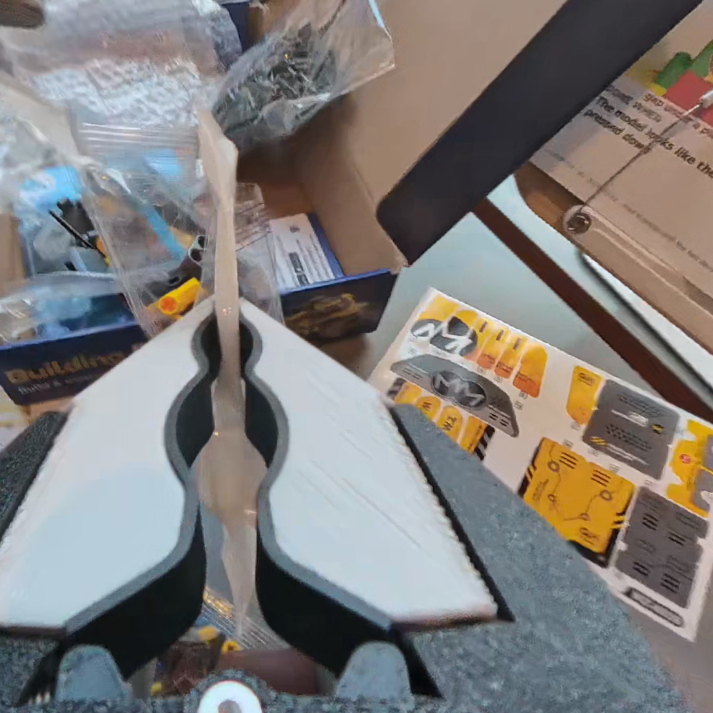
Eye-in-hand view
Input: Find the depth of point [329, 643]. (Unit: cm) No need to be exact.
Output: Approximately 7 cm
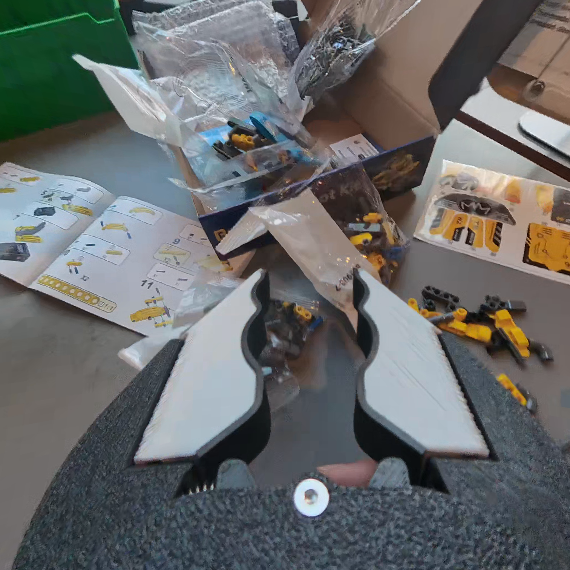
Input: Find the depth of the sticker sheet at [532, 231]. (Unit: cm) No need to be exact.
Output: Approximately 28 cm
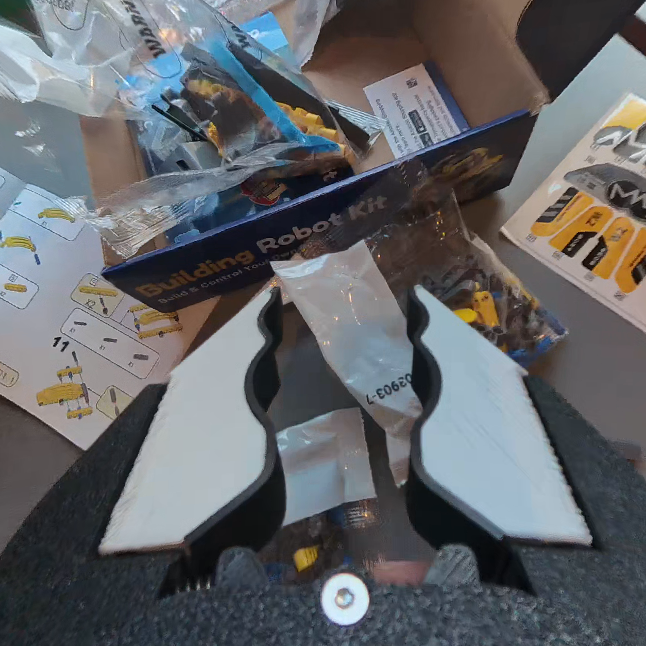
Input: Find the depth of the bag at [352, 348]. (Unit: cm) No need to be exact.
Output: Approximately 20 cm
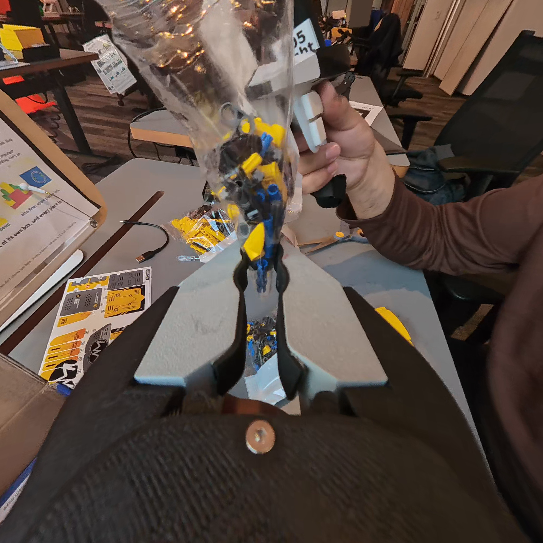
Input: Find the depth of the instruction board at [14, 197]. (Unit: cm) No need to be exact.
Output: Approximately 31 cm
